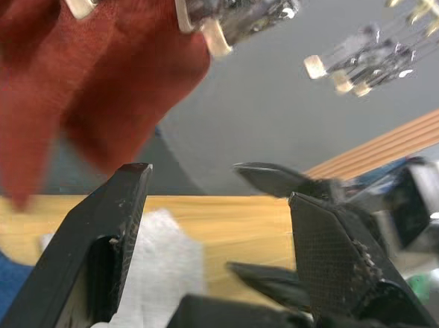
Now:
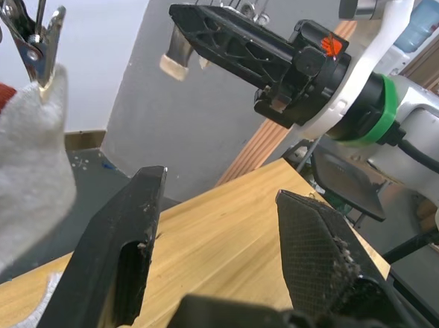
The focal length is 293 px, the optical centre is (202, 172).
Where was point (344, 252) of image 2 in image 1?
on the gripper
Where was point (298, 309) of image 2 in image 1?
on the gripper
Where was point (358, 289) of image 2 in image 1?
on the gripper
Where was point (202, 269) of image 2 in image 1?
[236, 236]
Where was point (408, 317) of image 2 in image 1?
on the gripper
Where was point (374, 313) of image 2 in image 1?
on the gripper
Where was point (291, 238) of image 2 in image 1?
on the gripper
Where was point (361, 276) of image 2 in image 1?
on the gripper
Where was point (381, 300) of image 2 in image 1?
on the gripper
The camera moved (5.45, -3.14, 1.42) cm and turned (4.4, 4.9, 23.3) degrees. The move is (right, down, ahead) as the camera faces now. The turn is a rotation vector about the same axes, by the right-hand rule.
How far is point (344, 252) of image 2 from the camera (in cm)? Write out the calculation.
In image 1: it moves with the camera, so can't triangulate
Estimated depth ~ 6.6 cm
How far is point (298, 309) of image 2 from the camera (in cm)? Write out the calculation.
In image 1: it moves with the camera, so can't triangulate
Estimated depth ~ 7.5 cm
